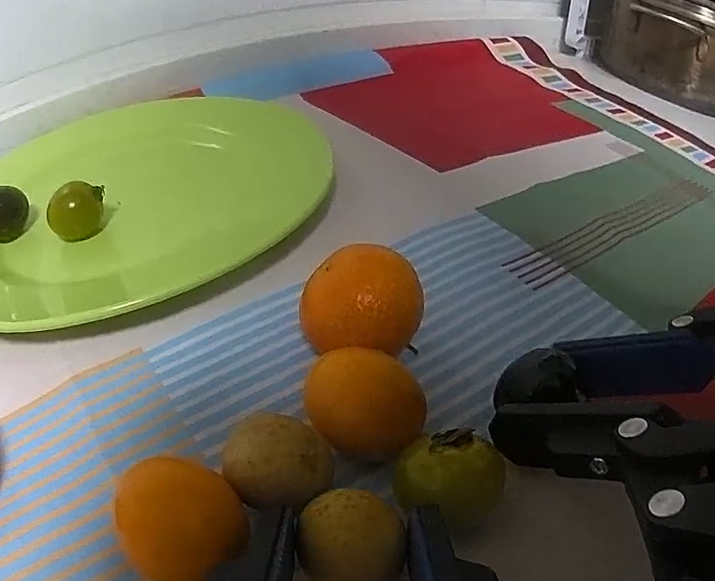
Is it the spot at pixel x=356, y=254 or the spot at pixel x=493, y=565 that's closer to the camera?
the spot at pixel x=493, y=565
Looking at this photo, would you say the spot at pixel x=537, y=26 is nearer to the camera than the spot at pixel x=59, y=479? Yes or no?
no
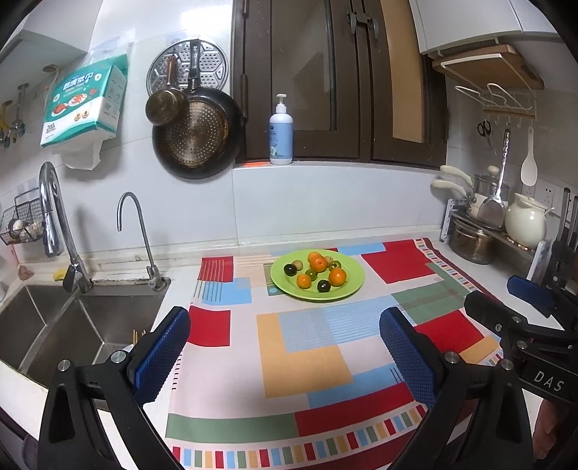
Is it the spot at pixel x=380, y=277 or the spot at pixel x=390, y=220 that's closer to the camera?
the spot at pixel x=380, y=277
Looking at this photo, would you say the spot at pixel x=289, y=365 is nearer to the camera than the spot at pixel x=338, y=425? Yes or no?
no
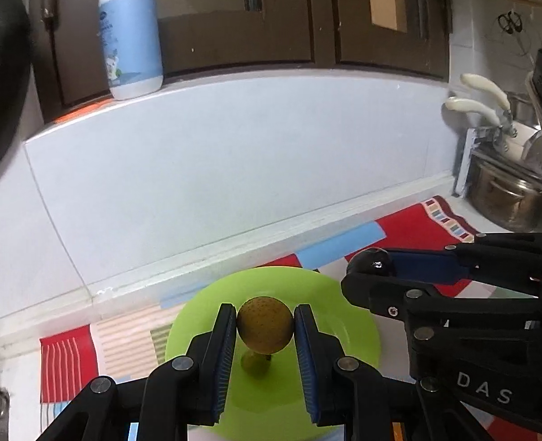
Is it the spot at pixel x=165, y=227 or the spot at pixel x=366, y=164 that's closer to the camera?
the spot at pixel x=165, y=227
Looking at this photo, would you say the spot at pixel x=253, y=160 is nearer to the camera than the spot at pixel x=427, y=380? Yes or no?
no
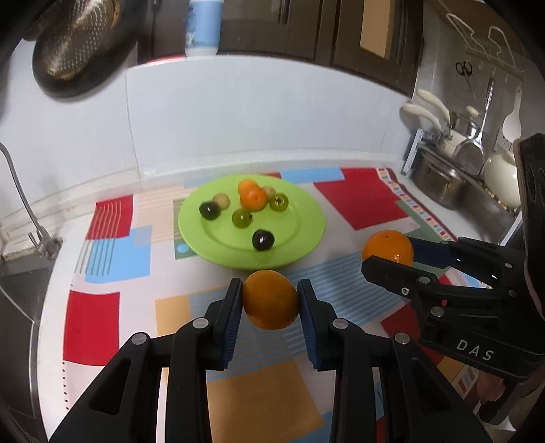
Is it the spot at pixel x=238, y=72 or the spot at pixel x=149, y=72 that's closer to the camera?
the spot at pixel x=149, y=72
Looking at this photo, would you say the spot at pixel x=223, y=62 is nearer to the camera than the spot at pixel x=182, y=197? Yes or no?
yes
